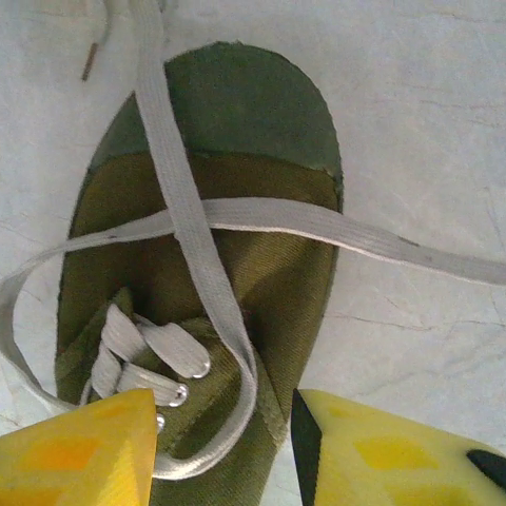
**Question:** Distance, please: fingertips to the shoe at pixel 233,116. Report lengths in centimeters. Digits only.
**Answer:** 9.0

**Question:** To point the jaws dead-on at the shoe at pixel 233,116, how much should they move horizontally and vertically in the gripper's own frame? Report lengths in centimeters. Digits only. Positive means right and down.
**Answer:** 0.3, -5.3

